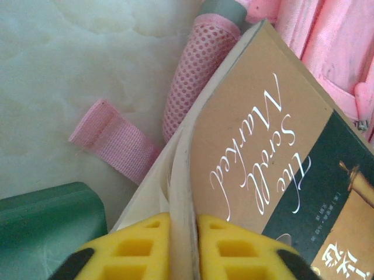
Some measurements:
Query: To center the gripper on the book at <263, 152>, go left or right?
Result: Going by the photo, right.
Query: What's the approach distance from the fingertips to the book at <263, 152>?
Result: Around 3.0 centimeters forward.
